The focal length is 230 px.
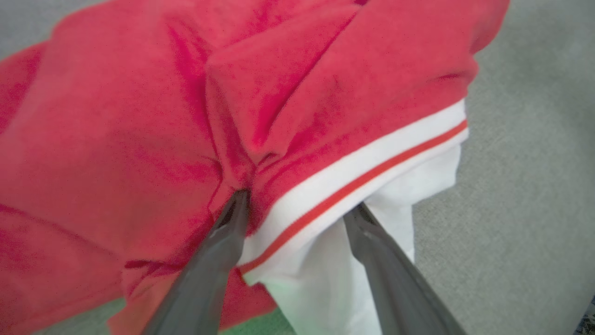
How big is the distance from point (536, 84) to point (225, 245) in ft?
0.86

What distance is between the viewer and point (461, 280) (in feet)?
0.41

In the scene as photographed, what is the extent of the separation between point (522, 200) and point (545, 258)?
0.04 metres

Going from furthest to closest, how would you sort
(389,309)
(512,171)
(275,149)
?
(512,171) > (275,149) > (389,309)

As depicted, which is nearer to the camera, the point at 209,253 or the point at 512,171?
the point at 209,253

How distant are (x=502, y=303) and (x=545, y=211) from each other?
7.4 cm

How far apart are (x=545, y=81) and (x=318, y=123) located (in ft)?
0.76

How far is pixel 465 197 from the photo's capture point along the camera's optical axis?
0.458 feet

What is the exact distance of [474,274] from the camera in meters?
0.13

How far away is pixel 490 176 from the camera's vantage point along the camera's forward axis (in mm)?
147

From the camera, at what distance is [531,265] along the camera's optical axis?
136mm

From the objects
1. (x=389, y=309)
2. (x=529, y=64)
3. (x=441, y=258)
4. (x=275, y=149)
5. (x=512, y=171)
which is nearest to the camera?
(x=389, y=309)

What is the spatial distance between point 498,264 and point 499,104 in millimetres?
114

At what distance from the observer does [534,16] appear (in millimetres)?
207

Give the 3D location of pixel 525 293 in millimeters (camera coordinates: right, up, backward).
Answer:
(142, -81, -131)

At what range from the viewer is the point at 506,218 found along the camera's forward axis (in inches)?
5.55

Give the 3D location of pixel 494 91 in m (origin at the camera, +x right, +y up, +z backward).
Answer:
(0.151, 0.053, -0.167)

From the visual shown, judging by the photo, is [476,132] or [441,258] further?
[476,132]

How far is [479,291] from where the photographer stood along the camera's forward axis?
4.98 inches

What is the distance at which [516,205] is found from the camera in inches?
5.71

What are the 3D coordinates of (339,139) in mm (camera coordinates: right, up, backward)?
(17, 9, -91)

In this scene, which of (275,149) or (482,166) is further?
(482,166)
